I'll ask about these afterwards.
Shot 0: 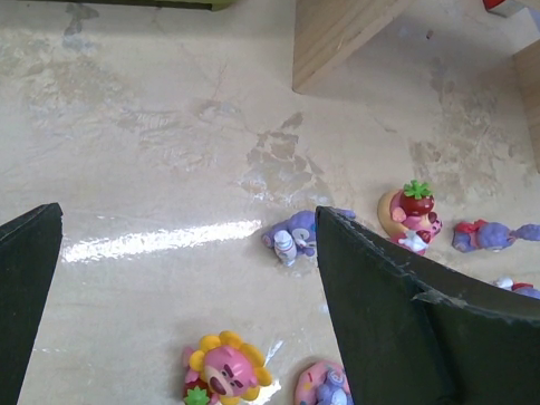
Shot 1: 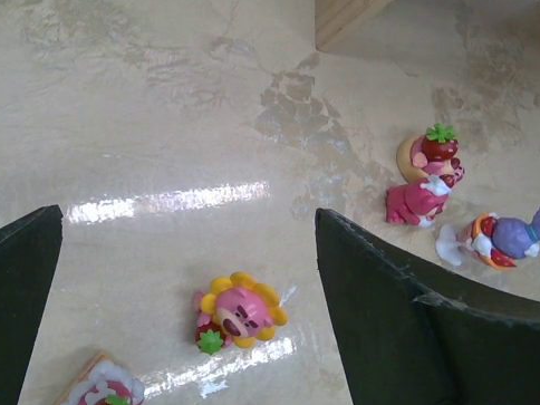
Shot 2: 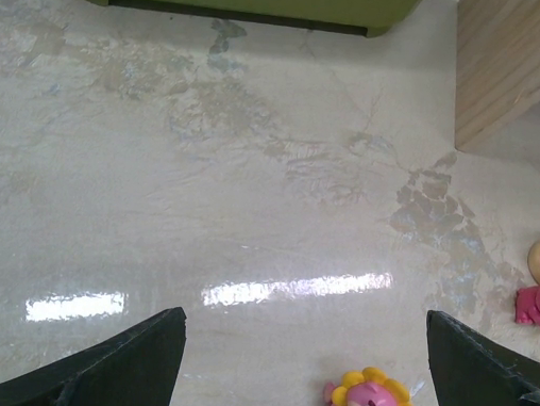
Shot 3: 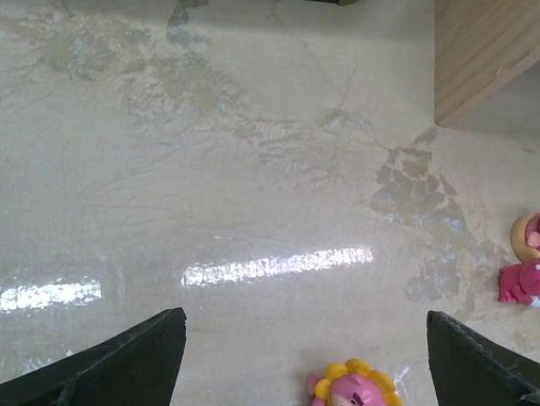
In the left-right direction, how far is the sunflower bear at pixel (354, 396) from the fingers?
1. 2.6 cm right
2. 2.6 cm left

1

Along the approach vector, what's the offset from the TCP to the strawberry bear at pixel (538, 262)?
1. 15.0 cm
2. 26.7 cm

1

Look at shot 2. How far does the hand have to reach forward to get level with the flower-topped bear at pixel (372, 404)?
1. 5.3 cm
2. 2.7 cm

2

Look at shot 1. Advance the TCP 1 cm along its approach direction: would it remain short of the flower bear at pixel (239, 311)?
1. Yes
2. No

1

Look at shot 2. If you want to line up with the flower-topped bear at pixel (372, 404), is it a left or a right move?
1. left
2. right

2

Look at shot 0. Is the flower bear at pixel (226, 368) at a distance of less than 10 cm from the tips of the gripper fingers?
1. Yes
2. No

2

